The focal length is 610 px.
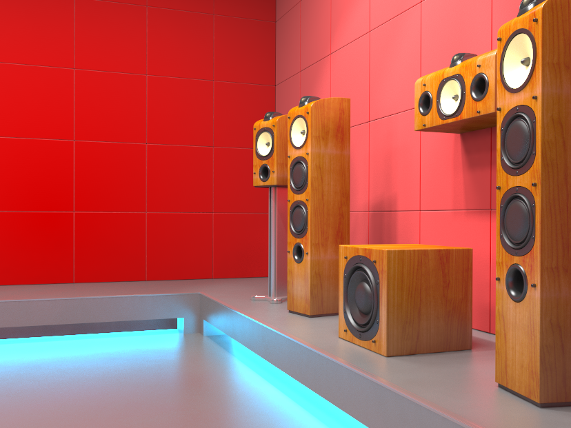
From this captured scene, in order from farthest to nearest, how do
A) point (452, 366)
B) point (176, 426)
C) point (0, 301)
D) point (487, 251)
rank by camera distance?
1. point (0, 301)
2. point (487, 251)
3. point (176, 426)
4. point (452, 366)

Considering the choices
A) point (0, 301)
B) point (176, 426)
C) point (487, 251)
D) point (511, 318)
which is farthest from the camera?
point (0, 301)

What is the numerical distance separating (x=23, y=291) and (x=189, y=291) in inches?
41.0

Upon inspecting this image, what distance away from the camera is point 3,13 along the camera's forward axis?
4103mm

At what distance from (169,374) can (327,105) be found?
1442 mm

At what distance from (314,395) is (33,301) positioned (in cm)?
183

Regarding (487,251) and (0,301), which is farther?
(0,301)

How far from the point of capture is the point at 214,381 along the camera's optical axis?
2652 millimetres

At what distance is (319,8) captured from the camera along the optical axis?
4040 millimetres

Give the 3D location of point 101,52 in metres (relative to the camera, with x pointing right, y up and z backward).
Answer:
(-1.30, 1.14, -4.33)

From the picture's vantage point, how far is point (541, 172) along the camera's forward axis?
1501 millimetres

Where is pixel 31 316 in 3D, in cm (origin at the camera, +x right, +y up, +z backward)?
(-143, -57, -341)

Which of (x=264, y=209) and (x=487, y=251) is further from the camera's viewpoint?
(x=264, y=209)

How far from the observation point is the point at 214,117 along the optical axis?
463 cm

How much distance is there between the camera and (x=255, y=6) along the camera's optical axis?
475cm

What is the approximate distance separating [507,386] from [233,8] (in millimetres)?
3799

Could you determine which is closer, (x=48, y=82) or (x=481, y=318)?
(x=481, y=318)

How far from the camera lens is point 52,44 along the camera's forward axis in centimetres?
421

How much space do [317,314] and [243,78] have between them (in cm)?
245

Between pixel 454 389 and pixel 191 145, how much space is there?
10.8ft

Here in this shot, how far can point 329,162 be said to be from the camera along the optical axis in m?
2.89

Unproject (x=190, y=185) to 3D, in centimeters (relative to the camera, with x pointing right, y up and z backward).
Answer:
(-71, 21, -456)

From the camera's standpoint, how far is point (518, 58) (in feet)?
5.35
